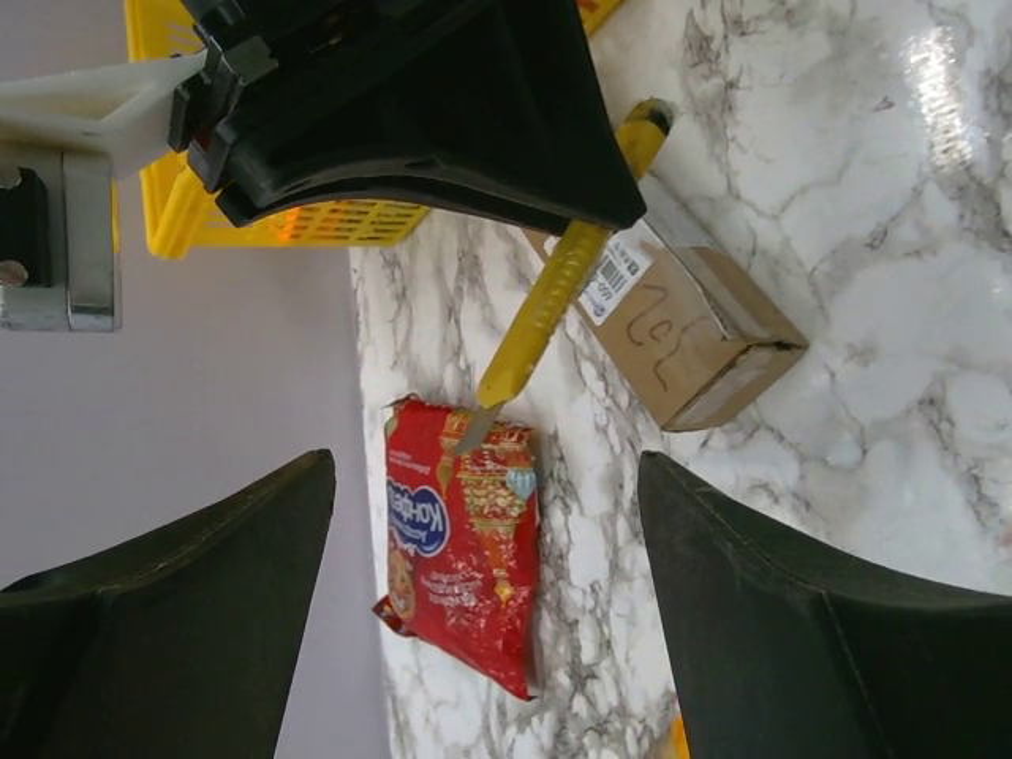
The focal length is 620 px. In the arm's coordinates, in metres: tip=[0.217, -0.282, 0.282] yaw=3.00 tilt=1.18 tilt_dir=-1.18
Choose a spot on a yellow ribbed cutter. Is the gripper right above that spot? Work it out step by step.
Yellow ribbed cutter: pixel (644, 130)
Where the gripper would land: (899, 435)
Offset right in the picture ≈ -0.010 m
Offset up in the picture ≈ 0.108 m
Picture right, in the arm's axes = (cos(yaw), sin(yaw)) = (cos(3.00), sin(3.00)) = (-0.990, 0.141)
Picture up, in the arm's axes = (-sin(yaw), cos(yaw)) = (-0.141, -0.990)
Move = offset right × picture right + offset up × picture up = -0.010 × (-0.990, 0.141) + 0.108 × (-0.141, -0.990) = (-0.005, -0.108) m
Goal = tip + move = (0.217, -0.282) + (-0.005, -0.108) = (0.212, -0.390) m
Length of the move = √((-0.005)² + (-0.108)²) = 0.108 m
Lined up (within 0.02 m)? 0.108 ≥ 0.02, so no
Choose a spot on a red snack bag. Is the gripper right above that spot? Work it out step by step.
Red snack bag: pixel (462, 513)
Where the gripper would land: (899, 435)
Offset right in the picture ≈ -0.312 m
Offset up in the picture ≈ -0.070 m
Picture right, in the arm's axes = (cos(yaw), sin(yaw)) = (cos(3.00), sin(3.00)) = (-0.990, 0.141)
Picture up, in the arm's axes = (-sin(yaw), cos(yaw)) = (-0.141, -0.990)
Move = offset right × picture right + offset up × picture up = -0.312 × (-0.990, 0.141) + (-0.070) × (-0.141, -0.990) = (0.319, 0.025) m
Goal = tip + move = (0.217, -0.282) + (0.319, 0.025) = (0.536, -0.257) m
Length of the move = √(0.319² + 0.025²) = 0.320 m
Lined up (within 0.02 m)? 0.320 ≥ 0.02, so no
